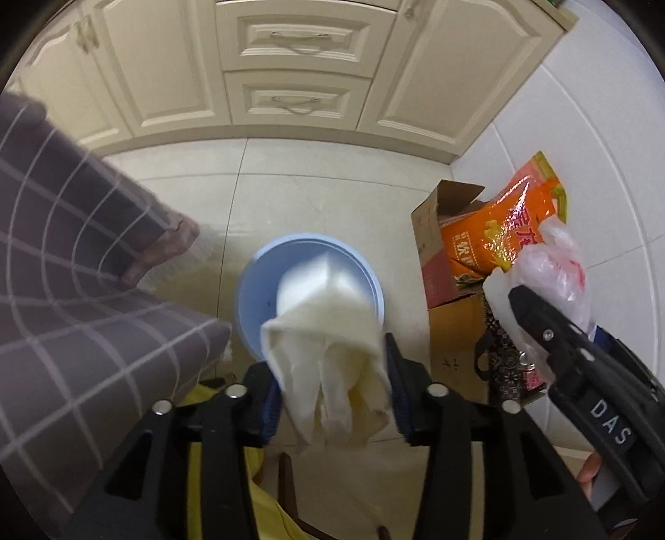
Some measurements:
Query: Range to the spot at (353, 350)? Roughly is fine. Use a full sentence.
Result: The camera sees the spot at (353, 350) at a depth of 4 inches.
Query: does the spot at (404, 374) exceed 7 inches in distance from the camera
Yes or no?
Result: no
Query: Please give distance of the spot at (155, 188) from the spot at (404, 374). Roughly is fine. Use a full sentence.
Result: The spot at (155, 188) and the spot at (404, 374) sit about 37 inches from each other.
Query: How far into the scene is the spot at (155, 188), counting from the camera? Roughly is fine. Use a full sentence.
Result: The range from the camera to the spot at (155, 188) is 26 inches.
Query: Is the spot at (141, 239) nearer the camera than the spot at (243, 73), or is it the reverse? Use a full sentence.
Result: Of the spot at (141, 239) and the spot at (243, 73), nearest the camera position is the spot at (141, 239).
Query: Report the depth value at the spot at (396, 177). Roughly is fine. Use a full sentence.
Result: The distance between the lens and the spot at (396, 177) is 33 inches.
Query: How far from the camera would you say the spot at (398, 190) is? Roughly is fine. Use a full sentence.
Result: In camera coordinates, the spot at (398, 190) has a depth of 32 inches.
